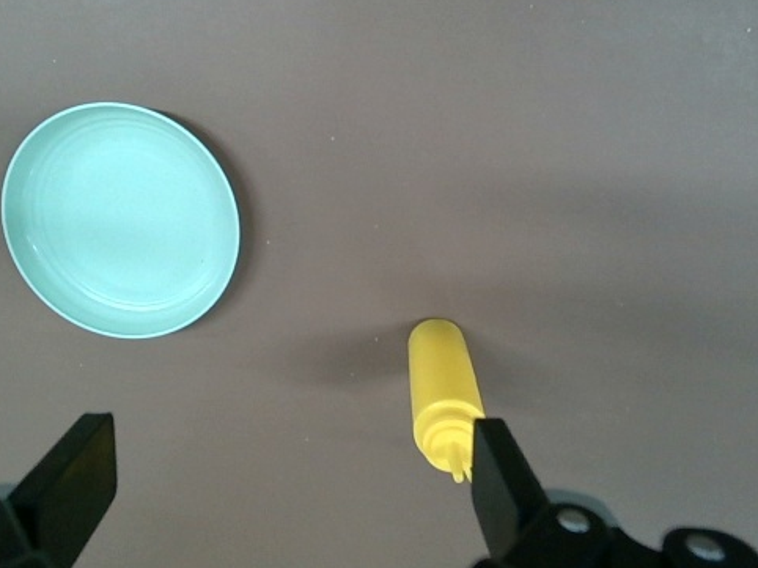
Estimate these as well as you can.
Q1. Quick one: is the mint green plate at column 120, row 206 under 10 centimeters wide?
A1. no

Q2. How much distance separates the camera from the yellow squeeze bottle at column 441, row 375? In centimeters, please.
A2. approximately 39.6 centimeters

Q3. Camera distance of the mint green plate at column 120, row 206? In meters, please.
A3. approximately 0.507 meters

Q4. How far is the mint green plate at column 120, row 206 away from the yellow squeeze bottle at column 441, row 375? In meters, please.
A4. approximately 0.294 meters

